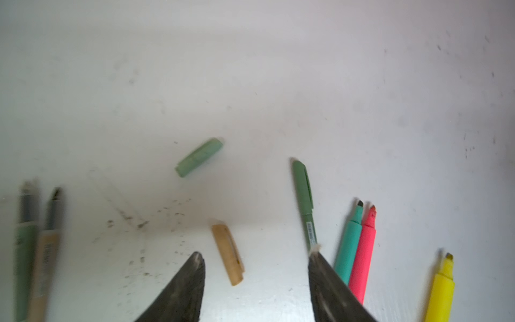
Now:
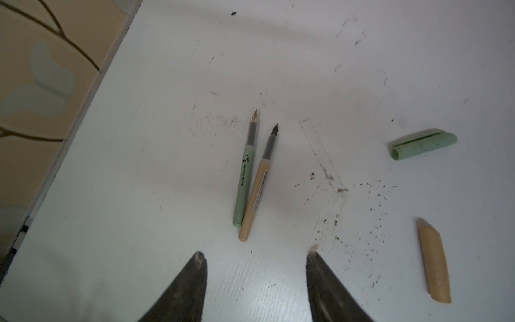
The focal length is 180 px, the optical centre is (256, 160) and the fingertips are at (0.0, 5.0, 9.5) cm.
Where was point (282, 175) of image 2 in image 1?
[78, 237]
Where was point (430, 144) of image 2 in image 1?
[201, 155]
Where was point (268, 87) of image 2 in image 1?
[44, 149]
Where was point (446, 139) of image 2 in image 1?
[213, 146]
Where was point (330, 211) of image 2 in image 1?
[134, 250]
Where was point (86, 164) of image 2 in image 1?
out of view
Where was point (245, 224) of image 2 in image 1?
[33, 314]
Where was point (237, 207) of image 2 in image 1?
[18, 301]
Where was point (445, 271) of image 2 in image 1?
[236, 254]
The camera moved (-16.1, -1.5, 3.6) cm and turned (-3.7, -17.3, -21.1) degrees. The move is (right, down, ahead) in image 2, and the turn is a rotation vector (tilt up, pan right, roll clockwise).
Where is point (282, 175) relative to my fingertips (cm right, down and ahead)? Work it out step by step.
Match in image 1: (78, 237)
Lens distortion: small
With the camera's turn undone = (78, 237) rotated by (3.7, 17.3, 21.1) degrees = (154, 164)
Parallax in x = 154 − 282 = -128 px
Pixels from centre = 154 − 256 = -102 px
Depth = (focal length × move right − pixels from centre × move ahead) ÷ parallax = (180 × (-16.1) − (-102) × 3.6) ÷ (-128) = (-2898 − (-367.2)) ÷ (-128) = -2530.8 ÷ (-128) = 19.8 cm
Right of the camera = (x − centre x) × depth ÷ focal length = (282 − 256) × 19.8 ÷ 180 = 2.9 cm
Down from the camera = (y − centre y) × depth ÷ focal length = (175 − 160) × 19.8 ÷ 180 = 1.6 cm
From the fingertips = (right, down, depth) − fingertips = (2.9, 1.6, 19.8) − (0.0, 5.0, 9.5) = (2.9, -3.4, 10.3) cm
If I closed now, would that point be between the fingertips? no
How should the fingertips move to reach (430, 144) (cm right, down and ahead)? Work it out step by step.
Match in image 1: (201, 155)
Lens distortion: small
With the camera's turn undone = (201, 155) rotated by (3.7, 17.3, 21.1) degrees = (263, 135)
Parallax in x = 263 − 430 = -167 px
Pixels from centre = 263 − 256 = 7 px
Depth = (focal length × move right − pixels from centre × move ahead) ÷ parallax = (180 × (-16.1) − 7 × 3.6) ÷ (-167) = (-2898 − 25.2) ÷ (-167) = -2923.2 ÷ (-167) = 17.5 cm
Right of the camera ≈ 17.0 cm
Down from the camera ≈ -1.4 cm
From the fingertips = (right, down, depth) − fingertips = (17.0, -1.4, 17.5) − (0.0, 5.0, 9.5) = (17.0, -6.4, 8.0) cm
If I closed now, would that point be between the fingertips? no
